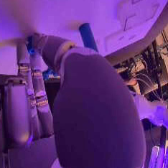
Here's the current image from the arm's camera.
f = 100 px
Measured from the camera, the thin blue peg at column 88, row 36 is twelve centimetres away.
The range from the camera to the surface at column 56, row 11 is nine centimetres.
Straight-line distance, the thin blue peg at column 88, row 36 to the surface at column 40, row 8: seven centimetres.
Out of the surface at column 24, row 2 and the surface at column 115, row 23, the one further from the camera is the surface at column 115, row 23.
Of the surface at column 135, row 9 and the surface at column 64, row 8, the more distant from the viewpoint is the surface at column 135, row 9.
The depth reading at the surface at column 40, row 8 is eight centimetres.
